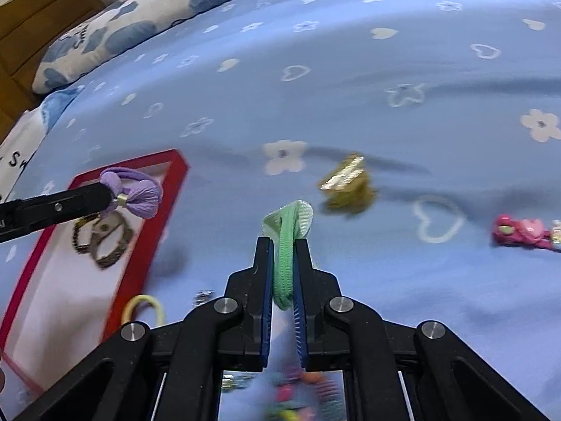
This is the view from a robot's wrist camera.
- Which side is the gold clip near <346, 190> on compared to the pink clip near <527, 232> in the image, right or left?
- Left
- Is the gold clip near <346, 190> less than 5.8 cm wide from edge to edge?
- Yes
